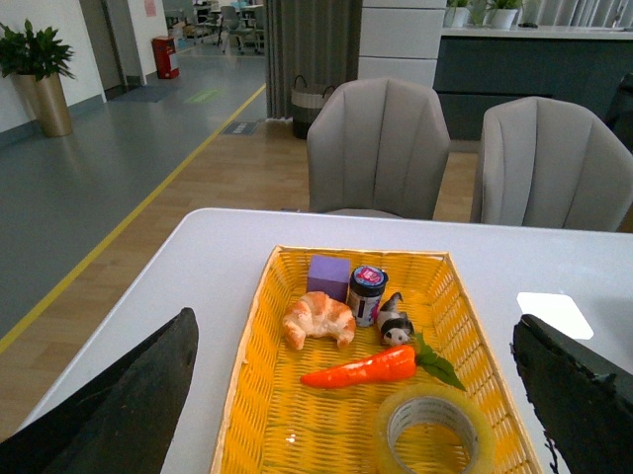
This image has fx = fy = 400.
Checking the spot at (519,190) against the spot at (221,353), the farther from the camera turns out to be the spot at (519,190).
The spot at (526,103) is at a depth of 1.050m.
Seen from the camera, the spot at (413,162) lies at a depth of 1.141m.
